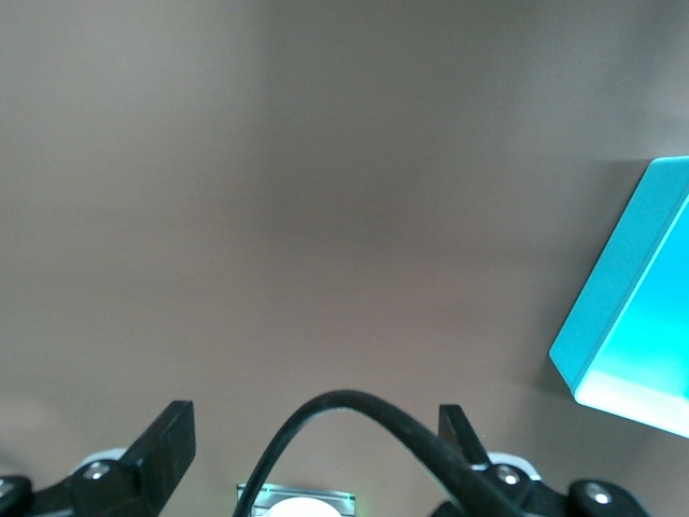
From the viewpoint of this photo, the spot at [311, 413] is 22 centimetres away.
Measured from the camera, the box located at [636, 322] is 58 centimetres away.
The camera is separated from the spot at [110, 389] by 64 centimetres.
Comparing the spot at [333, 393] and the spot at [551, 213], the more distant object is the spot at [551, 213].
